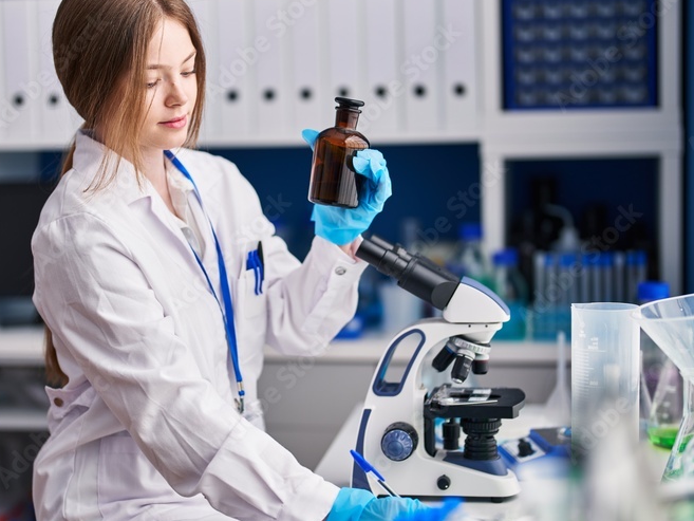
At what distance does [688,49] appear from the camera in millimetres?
2552

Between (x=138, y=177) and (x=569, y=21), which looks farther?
(x=569, y=21)

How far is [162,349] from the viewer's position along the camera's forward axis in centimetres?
141

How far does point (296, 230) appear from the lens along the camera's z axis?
3.02 metres

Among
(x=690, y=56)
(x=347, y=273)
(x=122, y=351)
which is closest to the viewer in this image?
(x=122, y=351)

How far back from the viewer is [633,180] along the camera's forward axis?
2.90 meters

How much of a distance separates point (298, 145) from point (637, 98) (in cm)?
87

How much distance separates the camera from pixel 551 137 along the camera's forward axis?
263 cm

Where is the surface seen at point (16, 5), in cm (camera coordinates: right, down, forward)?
(-86, -66, 273)

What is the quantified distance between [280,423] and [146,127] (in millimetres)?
1174

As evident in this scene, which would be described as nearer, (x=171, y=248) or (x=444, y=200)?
(x=171, y=248)

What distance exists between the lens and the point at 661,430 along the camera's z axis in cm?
158

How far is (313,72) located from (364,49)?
14cm

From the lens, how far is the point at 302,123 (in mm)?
2683

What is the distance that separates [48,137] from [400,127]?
3.06ft

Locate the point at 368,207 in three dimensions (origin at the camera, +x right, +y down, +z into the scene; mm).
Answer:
(33, -83, 1656)

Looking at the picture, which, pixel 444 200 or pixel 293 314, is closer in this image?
pixel 293 314

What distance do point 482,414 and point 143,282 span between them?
0.51 meters

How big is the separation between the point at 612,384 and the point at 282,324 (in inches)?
26.7

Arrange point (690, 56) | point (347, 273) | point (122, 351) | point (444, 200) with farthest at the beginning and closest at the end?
point (444, 200), point (690, 56), point (347, 273), point (122, 351)

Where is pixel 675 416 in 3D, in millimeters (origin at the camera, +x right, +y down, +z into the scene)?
(498, 237, 1610)

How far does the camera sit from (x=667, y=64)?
2.56 meters

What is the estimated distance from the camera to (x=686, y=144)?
8.55ft
